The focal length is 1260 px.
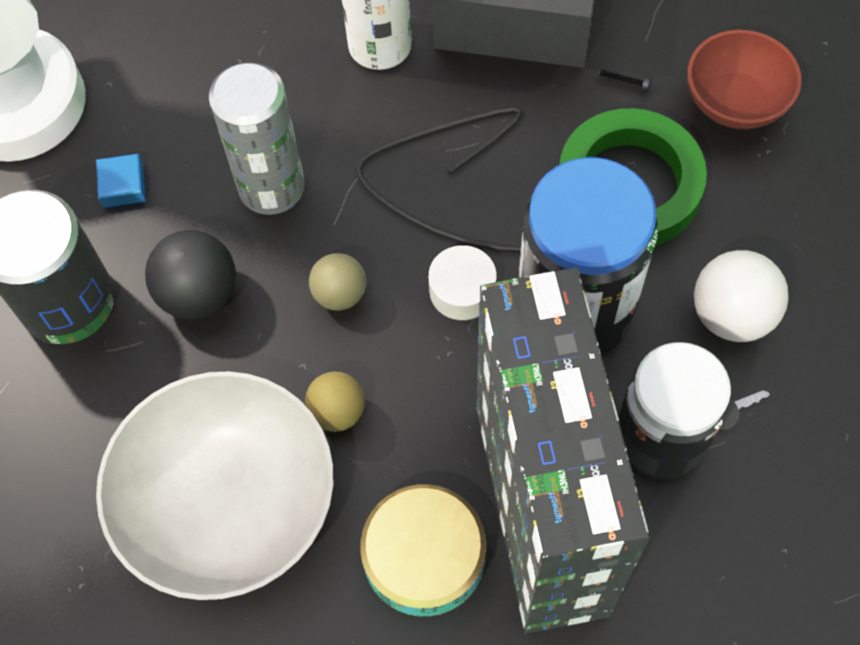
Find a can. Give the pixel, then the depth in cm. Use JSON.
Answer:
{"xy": [51, 269], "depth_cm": 86.1}

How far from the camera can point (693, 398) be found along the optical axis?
32.12 inches

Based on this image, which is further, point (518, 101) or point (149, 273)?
point (518, 101)

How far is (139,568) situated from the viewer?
0.84m

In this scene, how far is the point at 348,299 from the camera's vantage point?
0.93m

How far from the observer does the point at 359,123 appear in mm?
1032

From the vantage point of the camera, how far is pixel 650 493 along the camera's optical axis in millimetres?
896

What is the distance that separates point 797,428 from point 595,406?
27.4 centimetres

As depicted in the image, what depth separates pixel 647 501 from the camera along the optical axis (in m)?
0.89

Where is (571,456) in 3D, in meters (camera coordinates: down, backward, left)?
(0.073, -0.692, -0.078)

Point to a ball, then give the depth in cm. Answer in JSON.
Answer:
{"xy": [335, 401], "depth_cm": 88.7}

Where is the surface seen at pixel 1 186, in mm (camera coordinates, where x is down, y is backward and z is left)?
(-110, -1016, 345)

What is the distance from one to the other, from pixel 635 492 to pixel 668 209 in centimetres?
34.1

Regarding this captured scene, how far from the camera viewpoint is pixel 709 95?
1.03m

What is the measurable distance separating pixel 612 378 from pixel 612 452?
24.6 centimetres

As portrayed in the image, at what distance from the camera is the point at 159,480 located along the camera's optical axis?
900 mm

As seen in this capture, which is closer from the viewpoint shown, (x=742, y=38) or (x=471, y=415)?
(x=471, y=415)

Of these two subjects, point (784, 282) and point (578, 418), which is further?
point (784, 282)

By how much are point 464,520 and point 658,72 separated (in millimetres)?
424
